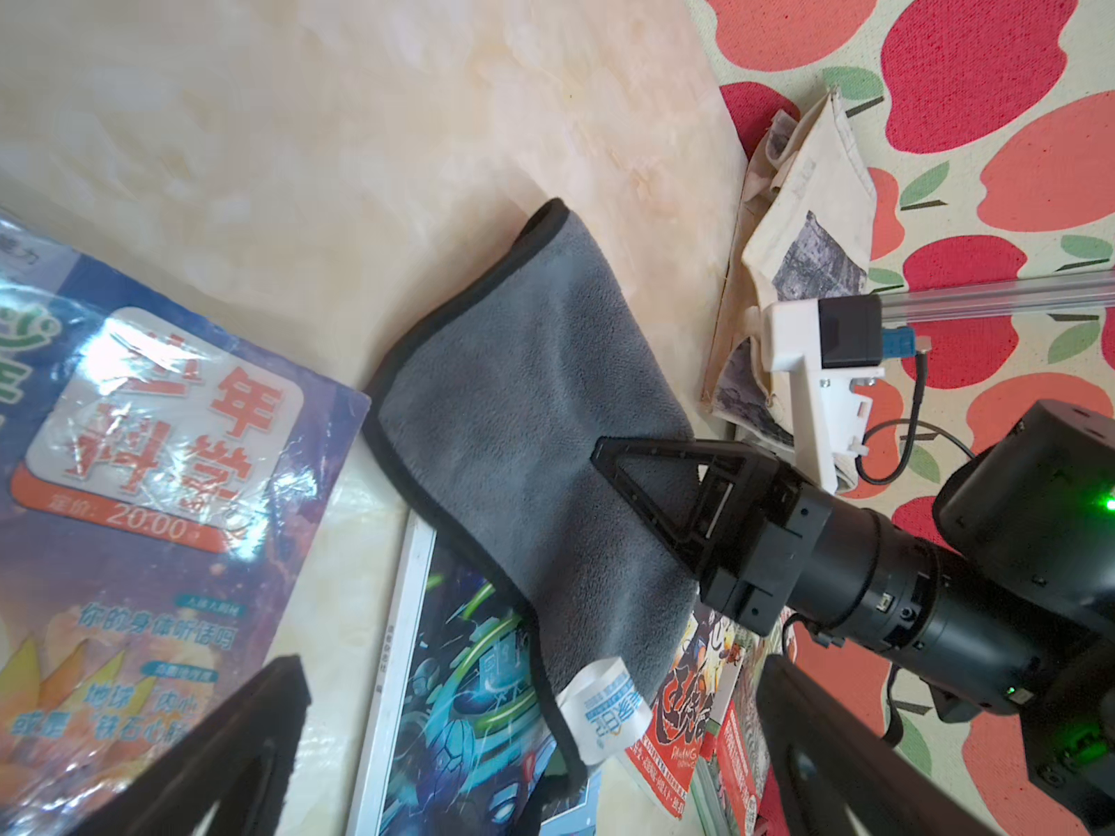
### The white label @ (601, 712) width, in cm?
3.9 centimeters

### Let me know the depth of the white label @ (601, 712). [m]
0.231 meters

